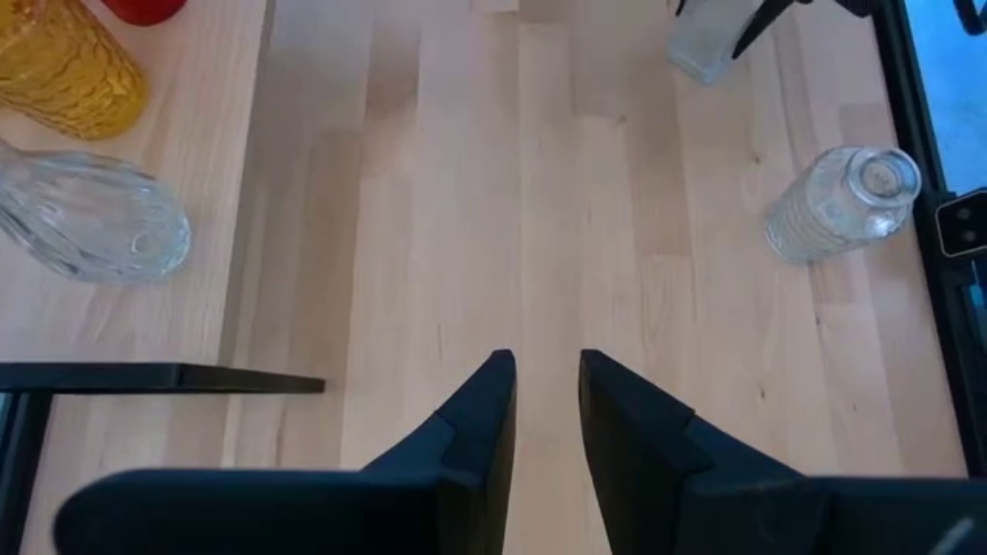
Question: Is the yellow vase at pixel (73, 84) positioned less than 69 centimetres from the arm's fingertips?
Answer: Yes

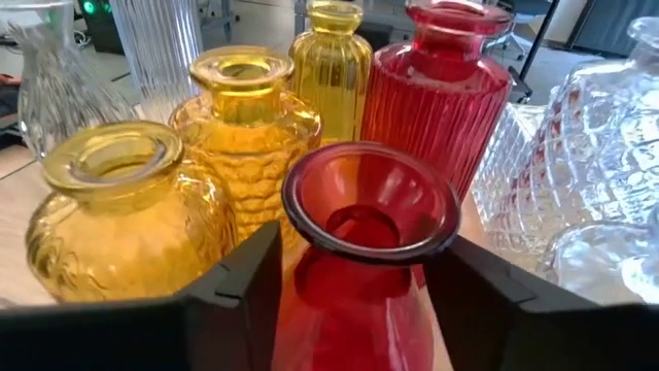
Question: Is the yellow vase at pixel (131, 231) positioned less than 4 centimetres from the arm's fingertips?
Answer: No

